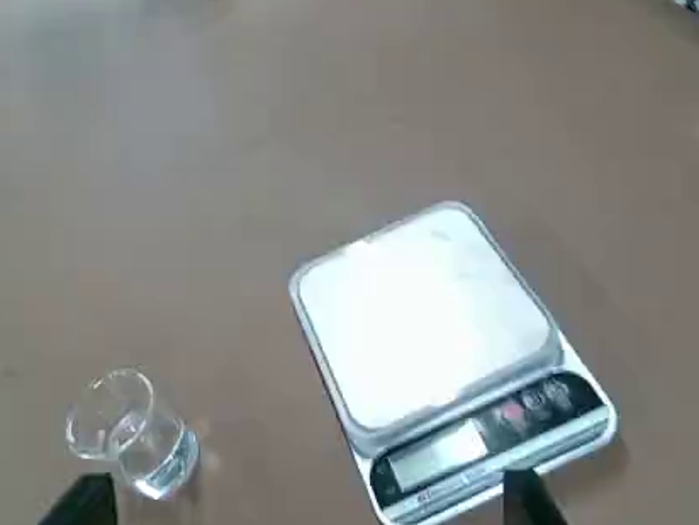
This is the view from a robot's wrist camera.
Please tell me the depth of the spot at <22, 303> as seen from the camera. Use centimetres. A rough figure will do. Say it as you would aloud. fifty-nine centimetres
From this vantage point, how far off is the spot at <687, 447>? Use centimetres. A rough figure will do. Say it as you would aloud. thirty-seven centimetres
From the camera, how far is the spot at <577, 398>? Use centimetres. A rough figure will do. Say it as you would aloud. thirty-eight centimetres
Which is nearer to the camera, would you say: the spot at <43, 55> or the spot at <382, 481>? the spot at <382, 481>
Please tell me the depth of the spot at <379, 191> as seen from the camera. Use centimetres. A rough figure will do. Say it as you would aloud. fifty-six centimetres
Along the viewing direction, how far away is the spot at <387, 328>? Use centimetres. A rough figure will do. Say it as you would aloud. forty-three centimetres
